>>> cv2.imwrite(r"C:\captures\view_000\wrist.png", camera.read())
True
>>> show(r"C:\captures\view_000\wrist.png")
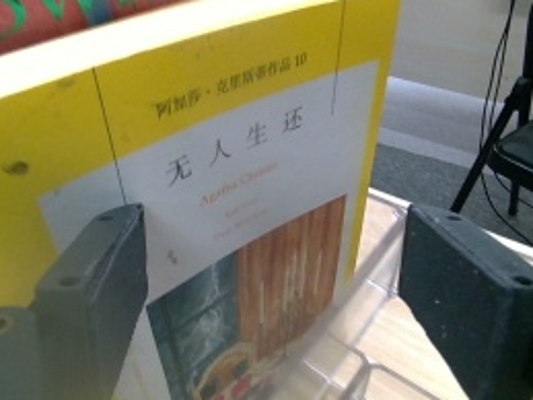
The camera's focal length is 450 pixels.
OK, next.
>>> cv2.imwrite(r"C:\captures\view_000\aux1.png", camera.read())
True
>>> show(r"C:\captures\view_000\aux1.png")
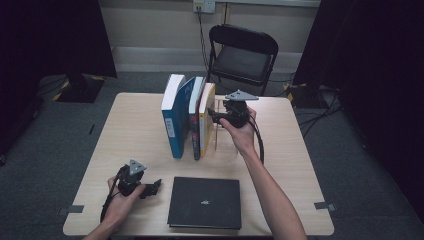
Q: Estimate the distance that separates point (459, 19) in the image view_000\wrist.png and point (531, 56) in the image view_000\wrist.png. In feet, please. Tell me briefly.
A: 1.6 ft or so.
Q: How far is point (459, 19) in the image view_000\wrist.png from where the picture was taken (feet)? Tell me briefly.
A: It's about 4.1 ft away.
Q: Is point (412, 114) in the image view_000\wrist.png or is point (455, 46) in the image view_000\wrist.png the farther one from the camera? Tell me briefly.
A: It would be point (412, 114) in the image view_000\wrist.png.
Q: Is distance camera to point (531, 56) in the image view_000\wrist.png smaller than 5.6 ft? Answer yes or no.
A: yes
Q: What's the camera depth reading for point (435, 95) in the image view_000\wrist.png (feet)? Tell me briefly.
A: The depth is 4.7 ft.
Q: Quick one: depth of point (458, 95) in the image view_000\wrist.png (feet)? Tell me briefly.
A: Around 4.5 ft.
